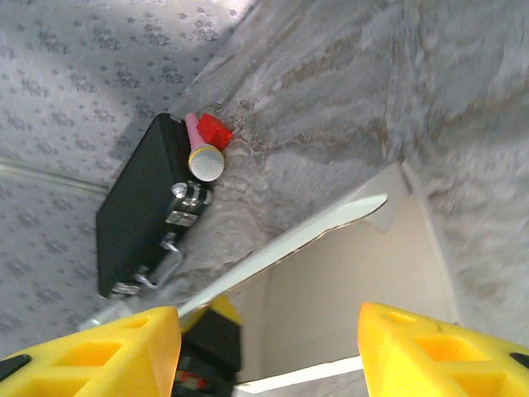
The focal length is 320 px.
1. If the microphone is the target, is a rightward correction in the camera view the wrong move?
yes
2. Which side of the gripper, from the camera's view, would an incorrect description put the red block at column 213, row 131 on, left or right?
right
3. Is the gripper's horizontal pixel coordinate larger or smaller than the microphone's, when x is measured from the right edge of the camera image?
smaller
